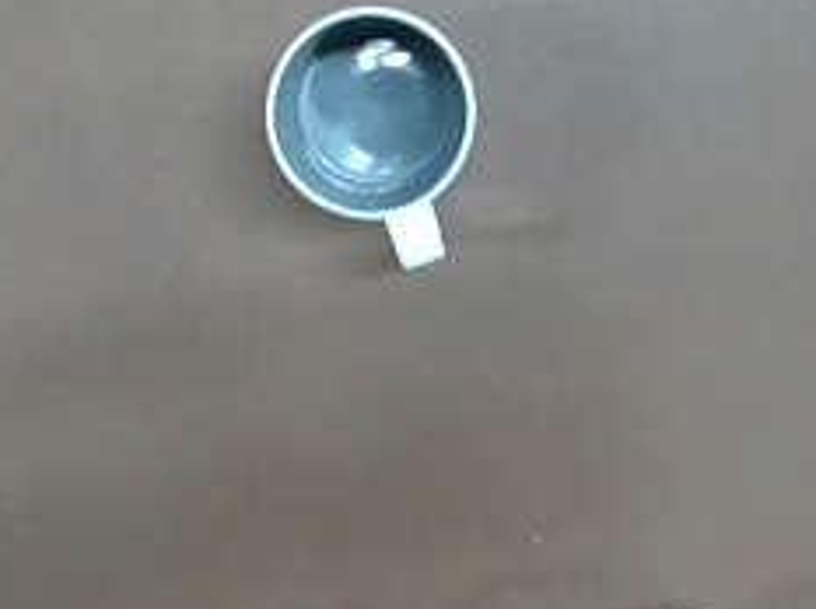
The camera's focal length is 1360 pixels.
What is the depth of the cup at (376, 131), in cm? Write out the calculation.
True size ≈ 8.4 cm
Edges: (268, 105), (465, 154)
Apparent size = sqrt((465 - 268)^2 + (154 - 105)^2) = 203 px
Distance = focal length * true size / apparent size = 1360 * 8.4 / 203 = 56.3 cm
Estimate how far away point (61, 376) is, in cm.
64.5
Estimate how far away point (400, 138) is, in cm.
58.5
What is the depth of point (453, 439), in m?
0.639
